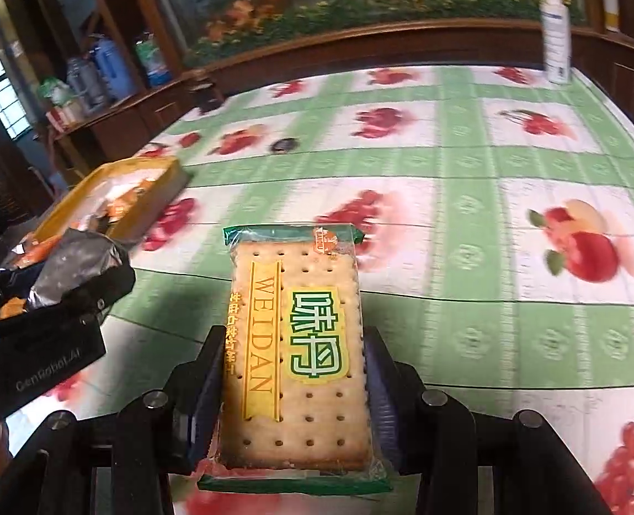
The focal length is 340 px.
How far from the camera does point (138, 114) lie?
1.320 m

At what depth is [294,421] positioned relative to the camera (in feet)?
0.303

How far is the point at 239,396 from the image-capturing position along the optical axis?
95 millimetres

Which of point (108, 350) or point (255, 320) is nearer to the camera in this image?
point (255, 320)

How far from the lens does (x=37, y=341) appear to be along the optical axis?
0.323 ft

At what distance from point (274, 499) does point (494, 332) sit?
0.498ft

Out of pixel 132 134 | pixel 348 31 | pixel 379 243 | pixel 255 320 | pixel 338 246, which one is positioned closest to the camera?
pixel 255 320

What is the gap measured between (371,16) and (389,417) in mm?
1326

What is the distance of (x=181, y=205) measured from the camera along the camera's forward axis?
371 mm

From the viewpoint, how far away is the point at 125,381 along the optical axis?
21.3cm

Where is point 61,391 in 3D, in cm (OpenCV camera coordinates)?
(-21.8, 11.9, 21.6)

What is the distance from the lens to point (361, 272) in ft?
0.770

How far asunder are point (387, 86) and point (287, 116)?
0.547 feet

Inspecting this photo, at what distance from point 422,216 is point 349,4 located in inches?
46.39

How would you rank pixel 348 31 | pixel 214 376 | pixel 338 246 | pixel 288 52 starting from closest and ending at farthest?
pixel 214 376
pixel 338 246
pixel 348 31
pixel 288 52

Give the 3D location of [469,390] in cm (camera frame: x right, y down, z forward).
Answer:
(8.2, 7.1, 15.9)

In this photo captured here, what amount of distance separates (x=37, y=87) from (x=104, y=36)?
64.3 centimetres

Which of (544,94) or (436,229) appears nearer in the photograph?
(436,229)

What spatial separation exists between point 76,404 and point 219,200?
0.826 feet

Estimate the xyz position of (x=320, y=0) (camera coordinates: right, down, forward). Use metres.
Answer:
(0.034, -0.977, 1.028)

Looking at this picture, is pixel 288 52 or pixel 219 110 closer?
pixel 219 110

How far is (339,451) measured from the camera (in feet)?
0.286

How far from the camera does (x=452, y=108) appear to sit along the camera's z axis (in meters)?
0.380
